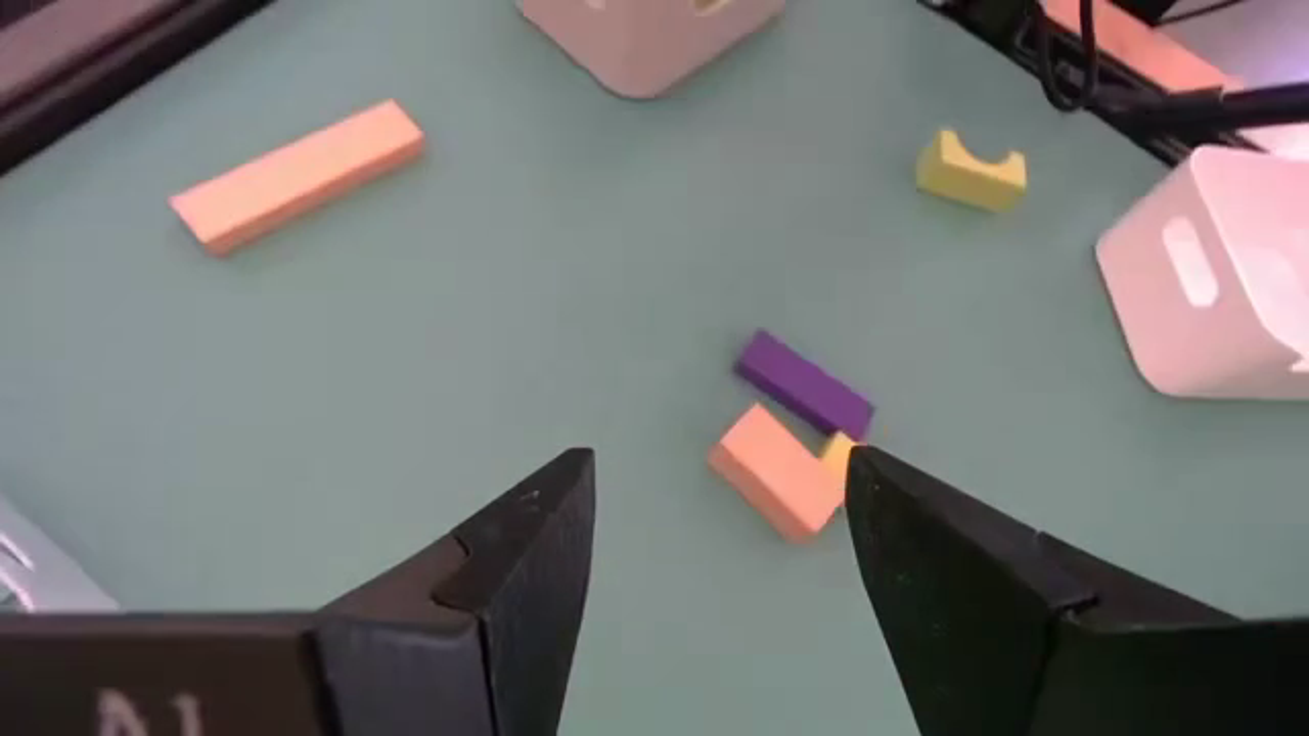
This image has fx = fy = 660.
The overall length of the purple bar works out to 79 mm.
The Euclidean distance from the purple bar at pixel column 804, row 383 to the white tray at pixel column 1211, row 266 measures 248 mm.
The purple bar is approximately 28 mm in width.
